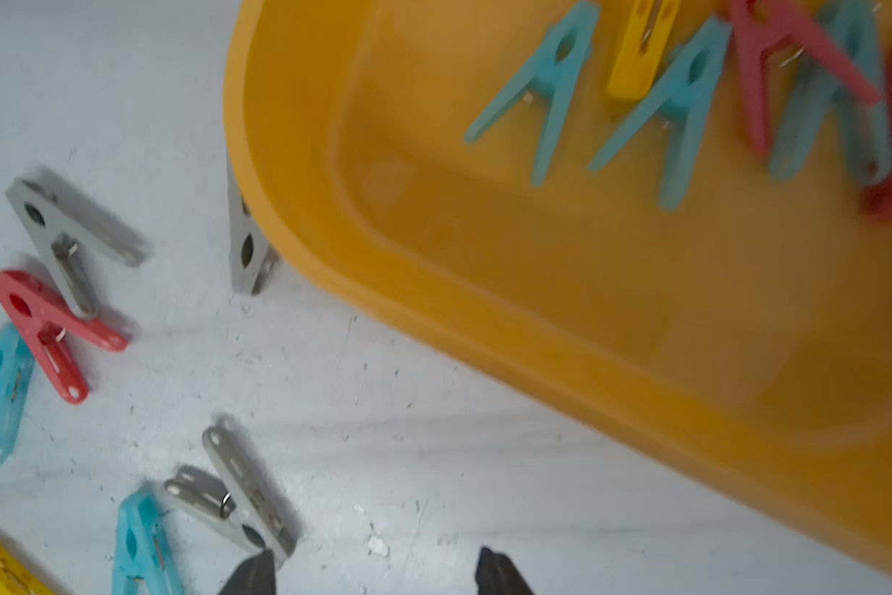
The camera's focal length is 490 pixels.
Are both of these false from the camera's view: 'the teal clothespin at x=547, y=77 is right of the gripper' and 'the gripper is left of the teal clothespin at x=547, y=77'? no
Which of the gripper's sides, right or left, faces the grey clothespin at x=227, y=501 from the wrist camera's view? left
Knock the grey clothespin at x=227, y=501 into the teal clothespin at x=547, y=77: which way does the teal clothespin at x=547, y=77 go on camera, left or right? right
